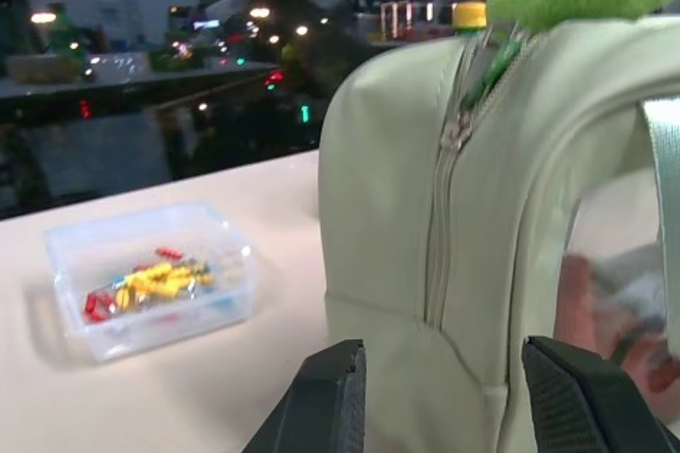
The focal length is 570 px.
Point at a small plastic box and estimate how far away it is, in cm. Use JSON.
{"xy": [94, 252], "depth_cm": 42.6}
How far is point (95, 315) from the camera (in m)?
0.358
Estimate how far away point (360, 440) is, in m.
0.083
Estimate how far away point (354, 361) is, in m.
0.087
